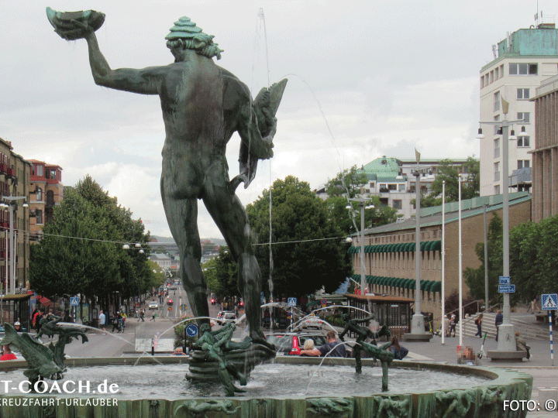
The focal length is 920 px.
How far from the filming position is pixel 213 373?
871 centimetres

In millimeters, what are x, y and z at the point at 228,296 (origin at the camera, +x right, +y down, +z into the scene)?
(-4339, 7516, 78881)

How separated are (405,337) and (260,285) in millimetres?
38211

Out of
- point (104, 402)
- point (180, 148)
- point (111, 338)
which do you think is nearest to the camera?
point (104, 402)

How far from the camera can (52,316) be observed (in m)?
8.22

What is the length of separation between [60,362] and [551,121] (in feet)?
223

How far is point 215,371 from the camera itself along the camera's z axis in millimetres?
8668

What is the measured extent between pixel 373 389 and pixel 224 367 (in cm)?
183

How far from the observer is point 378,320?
4535 cm

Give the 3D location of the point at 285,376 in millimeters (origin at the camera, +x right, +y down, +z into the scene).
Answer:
(70, 1805, 9966)

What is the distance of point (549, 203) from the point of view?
71.7 m

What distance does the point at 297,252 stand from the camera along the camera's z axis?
217 feet

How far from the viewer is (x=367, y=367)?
36.8 feet

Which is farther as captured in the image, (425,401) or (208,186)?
(208,186)

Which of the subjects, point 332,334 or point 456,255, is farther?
point 456,255

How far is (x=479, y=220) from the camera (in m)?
70.9

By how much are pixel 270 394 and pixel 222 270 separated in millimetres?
63723

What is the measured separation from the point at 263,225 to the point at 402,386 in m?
57.3

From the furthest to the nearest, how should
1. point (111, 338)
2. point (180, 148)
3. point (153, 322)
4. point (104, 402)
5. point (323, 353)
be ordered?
point (153, 322)
point (111, 338)
point (323, 353)
point (180, 148)
point (104, 402)

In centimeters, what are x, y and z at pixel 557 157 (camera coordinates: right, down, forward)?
(2085, -386, 7062)

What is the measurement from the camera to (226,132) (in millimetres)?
9368

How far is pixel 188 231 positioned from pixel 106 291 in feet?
208
